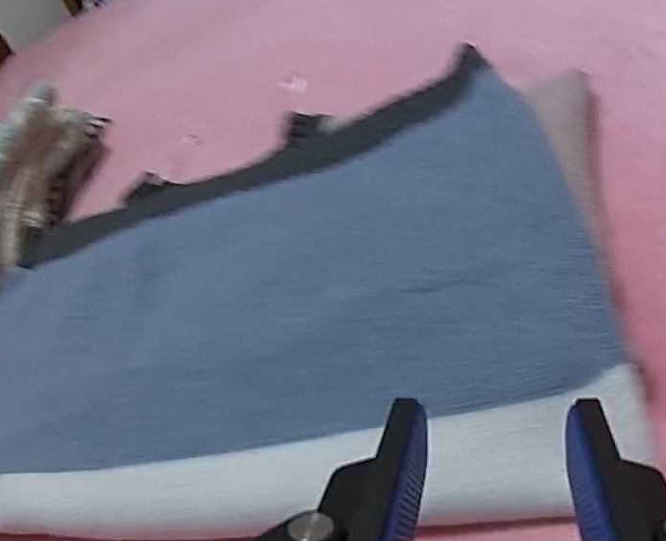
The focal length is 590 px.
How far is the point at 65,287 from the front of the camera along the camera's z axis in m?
0.389

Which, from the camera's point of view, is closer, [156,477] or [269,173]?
[156,477]

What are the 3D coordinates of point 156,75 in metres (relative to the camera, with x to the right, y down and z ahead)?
(-0.240, -0.244, 0.716)

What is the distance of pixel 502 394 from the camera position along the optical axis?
0.632 feet

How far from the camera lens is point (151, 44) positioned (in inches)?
34.45

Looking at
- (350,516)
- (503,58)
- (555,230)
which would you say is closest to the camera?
(350,516)

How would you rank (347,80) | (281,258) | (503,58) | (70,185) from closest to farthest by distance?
(281,258) < (503,58) < (347,80) < (70,185)

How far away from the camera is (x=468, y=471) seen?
18.4 centimetres

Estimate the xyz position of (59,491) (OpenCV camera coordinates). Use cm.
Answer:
(-15.7, 11.6, 28.3)

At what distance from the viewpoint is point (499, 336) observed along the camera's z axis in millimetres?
203

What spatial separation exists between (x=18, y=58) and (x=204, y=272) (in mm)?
1900

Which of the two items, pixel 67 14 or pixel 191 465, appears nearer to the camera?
pixel 191 465

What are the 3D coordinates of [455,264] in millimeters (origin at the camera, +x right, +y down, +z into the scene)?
(49, -2, 232)

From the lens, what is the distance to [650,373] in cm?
18.0

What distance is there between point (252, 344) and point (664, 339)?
17.4cm

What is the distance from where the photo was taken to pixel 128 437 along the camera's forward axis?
278mm

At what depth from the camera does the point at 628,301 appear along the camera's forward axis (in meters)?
0.200

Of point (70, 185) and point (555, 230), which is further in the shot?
point (70, 185)

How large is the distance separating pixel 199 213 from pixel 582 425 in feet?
0.956

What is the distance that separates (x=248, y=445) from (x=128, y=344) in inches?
4.32

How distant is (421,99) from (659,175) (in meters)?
0.140

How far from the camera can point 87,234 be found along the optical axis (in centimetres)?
41.7

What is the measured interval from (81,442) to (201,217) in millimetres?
147
